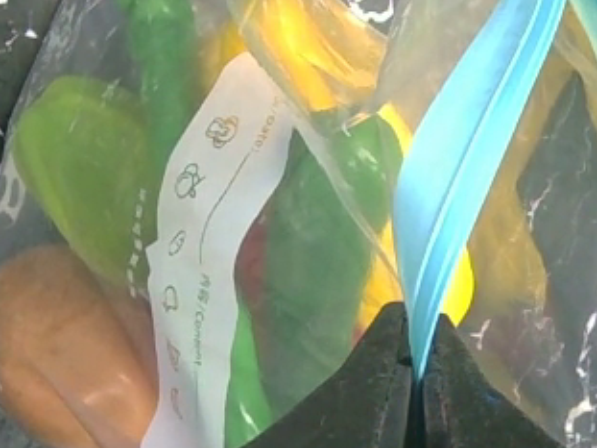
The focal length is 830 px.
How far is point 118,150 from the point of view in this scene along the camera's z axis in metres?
0.28

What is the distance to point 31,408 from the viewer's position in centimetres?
30.6

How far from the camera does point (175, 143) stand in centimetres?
24.1

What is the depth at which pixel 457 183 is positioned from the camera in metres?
0.13

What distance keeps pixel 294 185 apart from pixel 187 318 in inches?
1.76

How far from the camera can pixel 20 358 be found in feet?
1.01

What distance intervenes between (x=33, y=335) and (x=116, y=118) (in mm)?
83

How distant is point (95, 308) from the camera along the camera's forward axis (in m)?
0.29

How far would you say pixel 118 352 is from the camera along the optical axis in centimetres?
28.9

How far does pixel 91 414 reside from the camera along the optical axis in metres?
0.29

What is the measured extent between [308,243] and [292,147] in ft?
0.09

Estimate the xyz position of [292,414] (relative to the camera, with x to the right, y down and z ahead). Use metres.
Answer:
(0.000, 0.022, 0.096)

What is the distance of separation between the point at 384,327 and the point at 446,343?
0.041 ft

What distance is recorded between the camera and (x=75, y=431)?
0.30m

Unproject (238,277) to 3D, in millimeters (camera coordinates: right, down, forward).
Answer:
(-13, 13, 205)

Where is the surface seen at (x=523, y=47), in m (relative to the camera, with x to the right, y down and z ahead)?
(0.038, -0.029, 0.135)
